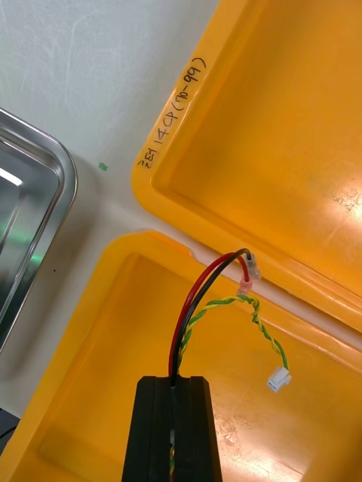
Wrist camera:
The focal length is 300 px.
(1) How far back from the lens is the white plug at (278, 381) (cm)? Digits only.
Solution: 28.4
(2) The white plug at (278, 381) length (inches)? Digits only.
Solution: 1.0
